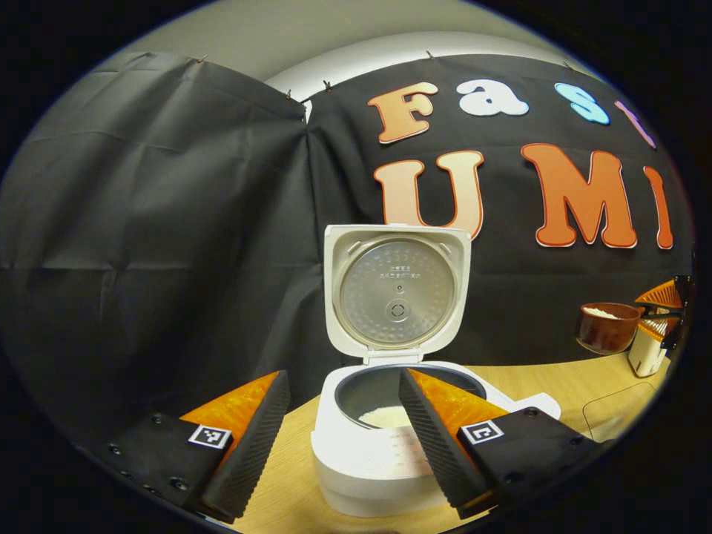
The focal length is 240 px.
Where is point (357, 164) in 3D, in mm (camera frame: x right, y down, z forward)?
(10, -433, 807)

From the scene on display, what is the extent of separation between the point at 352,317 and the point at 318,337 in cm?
44.4

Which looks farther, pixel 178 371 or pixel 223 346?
pixel 223 346

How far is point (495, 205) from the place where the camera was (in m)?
0.519

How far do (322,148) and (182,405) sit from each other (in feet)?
3.842

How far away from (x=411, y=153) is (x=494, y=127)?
0.289 meters

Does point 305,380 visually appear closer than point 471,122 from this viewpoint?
No

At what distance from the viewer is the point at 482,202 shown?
0.540 meters

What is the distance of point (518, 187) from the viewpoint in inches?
18.73

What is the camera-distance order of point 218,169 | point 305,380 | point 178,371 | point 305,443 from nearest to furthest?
1. point 305,443
2. point 178,371
3. point 218,169
4. point 305,380

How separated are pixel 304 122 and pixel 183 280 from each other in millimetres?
1018

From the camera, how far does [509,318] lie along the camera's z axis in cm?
53.2

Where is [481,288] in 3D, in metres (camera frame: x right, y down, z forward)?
(0.334, 0.061, 0.564)

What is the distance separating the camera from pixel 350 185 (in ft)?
2.734

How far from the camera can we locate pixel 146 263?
1.317 feet

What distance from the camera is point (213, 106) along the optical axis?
55.7 cm

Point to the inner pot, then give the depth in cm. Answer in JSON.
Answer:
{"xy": [383, 397], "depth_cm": 35.3}

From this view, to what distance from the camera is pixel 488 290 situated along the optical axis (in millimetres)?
554
